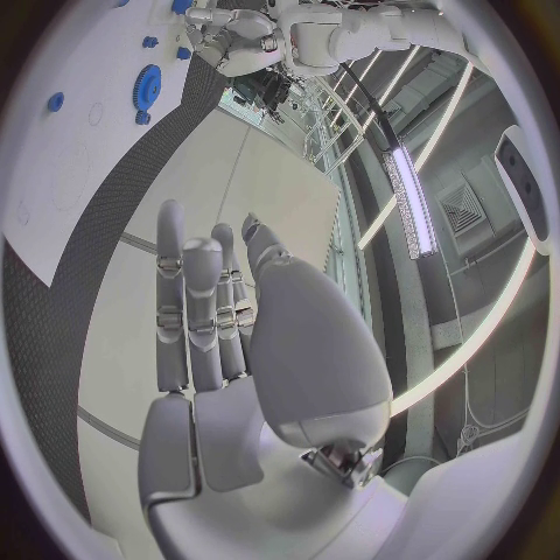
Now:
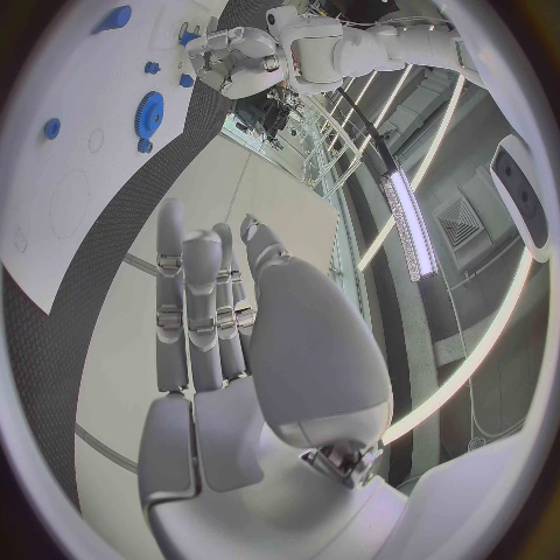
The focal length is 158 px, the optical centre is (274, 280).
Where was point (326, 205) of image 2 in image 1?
[327, 182]
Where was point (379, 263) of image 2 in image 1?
[380, 242]
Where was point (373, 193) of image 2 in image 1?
[376, 171]
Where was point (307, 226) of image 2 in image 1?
[307, 201]
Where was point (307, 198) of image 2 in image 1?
[307, 175]
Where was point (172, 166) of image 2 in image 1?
[169, 139]
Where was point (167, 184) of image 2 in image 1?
[165, 158]
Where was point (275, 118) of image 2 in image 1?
[276, 91]
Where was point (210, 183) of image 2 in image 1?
[209, 158]
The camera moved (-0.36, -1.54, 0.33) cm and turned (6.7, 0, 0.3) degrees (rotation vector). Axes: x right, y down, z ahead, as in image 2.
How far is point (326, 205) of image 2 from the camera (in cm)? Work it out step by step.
In image 1: (327, 182)
Lens distortion: too large to triangulate
Depth by eye ≈ 130.5 cm
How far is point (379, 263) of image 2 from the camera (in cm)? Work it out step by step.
In image 1: (380, 242)
Lens distortion: too large to triangulate
Depth by eye ≈ 207.7 cm
